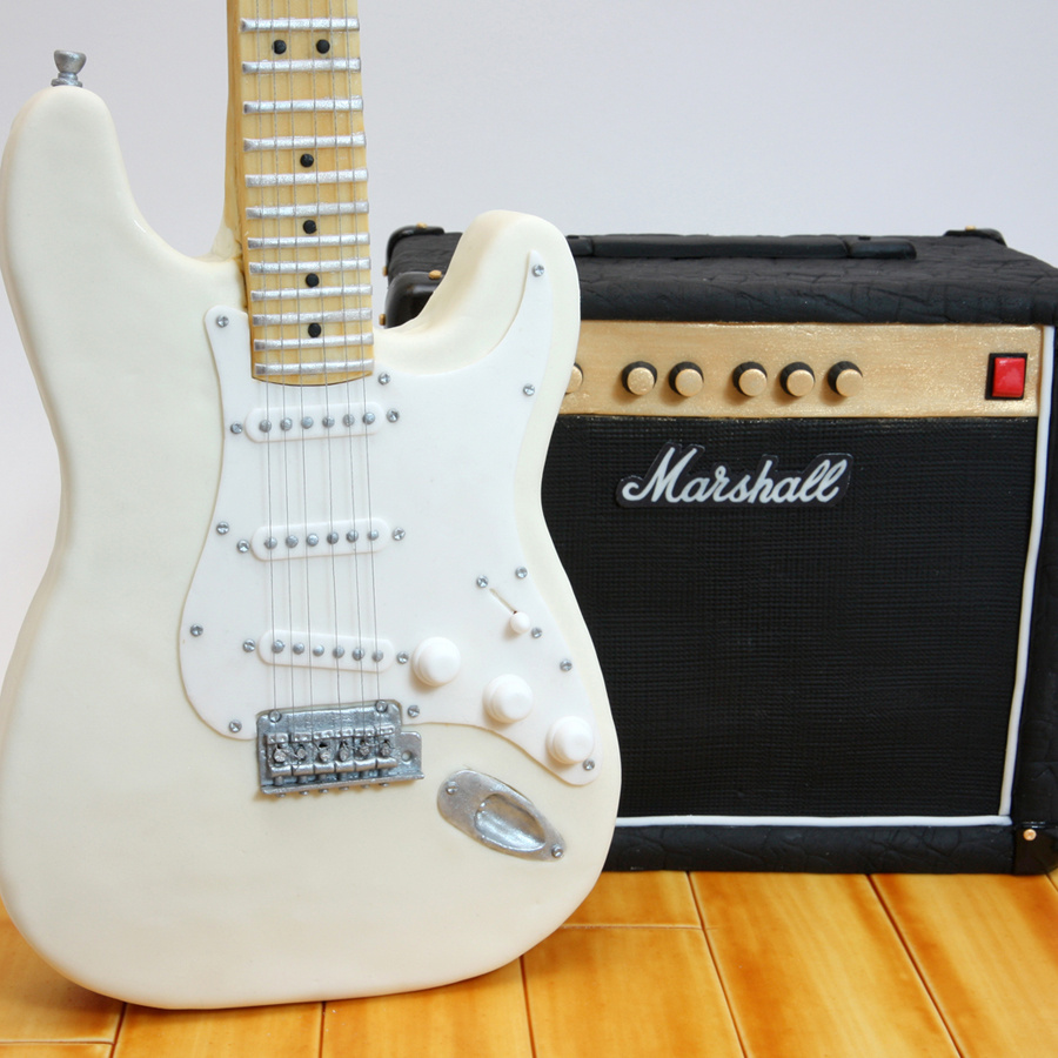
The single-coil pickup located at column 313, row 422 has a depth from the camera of 70.8 cm.
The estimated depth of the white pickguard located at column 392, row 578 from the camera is 72.6 cm.
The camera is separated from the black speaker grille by 80.9 cm.
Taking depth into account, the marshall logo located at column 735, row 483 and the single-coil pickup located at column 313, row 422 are 16.9 cm apart.
